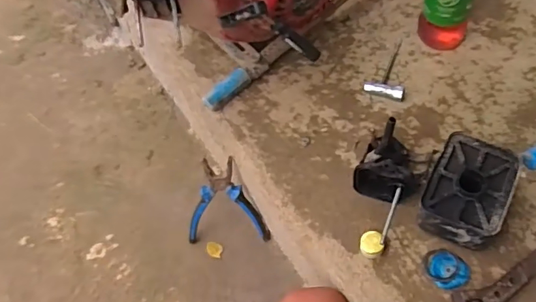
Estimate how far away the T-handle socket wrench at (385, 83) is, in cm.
76.9
